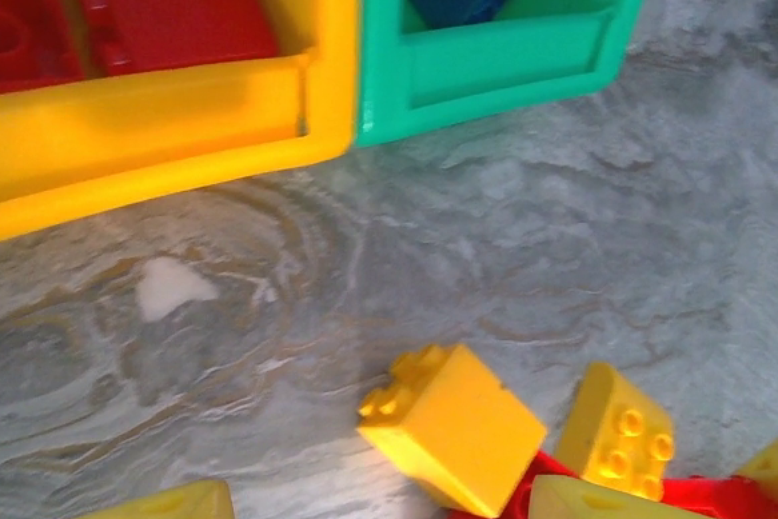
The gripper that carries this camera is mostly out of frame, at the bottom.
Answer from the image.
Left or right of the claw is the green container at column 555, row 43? Right
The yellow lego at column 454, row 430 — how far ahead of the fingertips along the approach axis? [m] 0.047 metres
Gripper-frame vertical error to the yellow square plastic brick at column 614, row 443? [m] 0.047 metres down
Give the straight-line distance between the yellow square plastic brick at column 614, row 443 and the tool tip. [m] 0.120 metres
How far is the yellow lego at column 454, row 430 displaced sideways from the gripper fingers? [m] 0.021 metres right
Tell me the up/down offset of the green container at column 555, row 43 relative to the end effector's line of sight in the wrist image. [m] 0.078 metres up
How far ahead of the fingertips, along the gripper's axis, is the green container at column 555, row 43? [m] 0.132 metres
